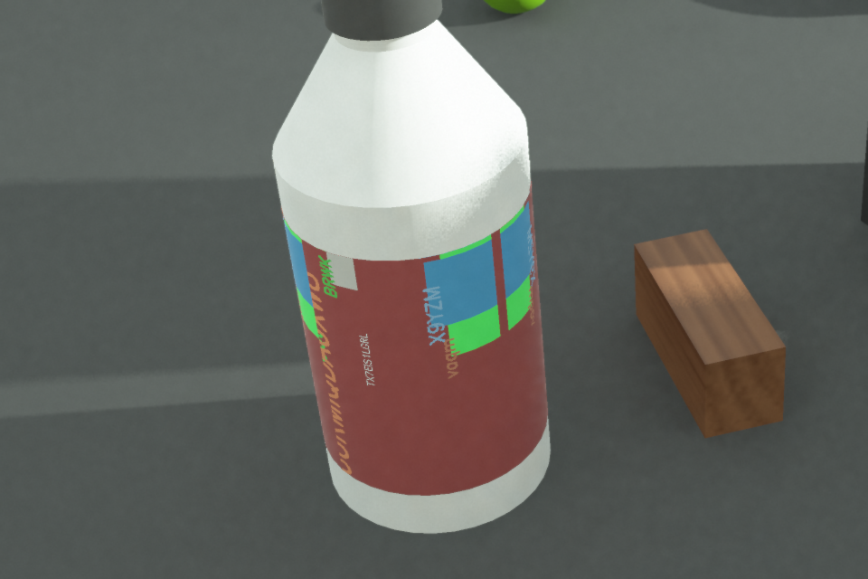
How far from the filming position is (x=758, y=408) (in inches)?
18.73

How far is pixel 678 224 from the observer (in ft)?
1.874

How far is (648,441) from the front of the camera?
0.479m

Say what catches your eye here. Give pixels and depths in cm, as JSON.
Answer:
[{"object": "block", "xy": [709, 333], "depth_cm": 47.3}]

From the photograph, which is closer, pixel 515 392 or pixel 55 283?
pixel 515 392

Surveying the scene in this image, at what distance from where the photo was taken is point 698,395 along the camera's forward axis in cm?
47.5

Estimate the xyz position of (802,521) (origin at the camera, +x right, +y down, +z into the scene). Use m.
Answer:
(0.104, 0.065, 0.446)

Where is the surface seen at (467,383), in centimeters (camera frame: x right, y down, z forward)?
(0.9, 2.5, 42.7)

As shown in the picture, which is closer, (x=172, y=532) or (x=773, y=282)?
(x=172, y=532)

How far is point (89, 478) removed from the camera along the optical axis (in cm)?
49.1

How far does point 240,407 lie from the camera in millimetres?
512

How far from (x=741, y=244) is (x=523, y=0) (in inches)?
7.72

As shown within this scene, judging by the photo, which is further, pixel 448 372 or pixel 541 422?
pixel 541 422

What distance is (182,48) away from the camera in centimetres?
72.6

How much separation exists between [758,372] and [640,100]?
0.206 metres

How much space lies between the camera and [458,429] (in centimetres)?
43.5

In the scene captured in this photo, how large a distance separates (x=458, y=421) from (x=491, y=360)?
2.0 cm

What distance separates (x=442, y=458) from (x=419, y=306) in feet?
0.174
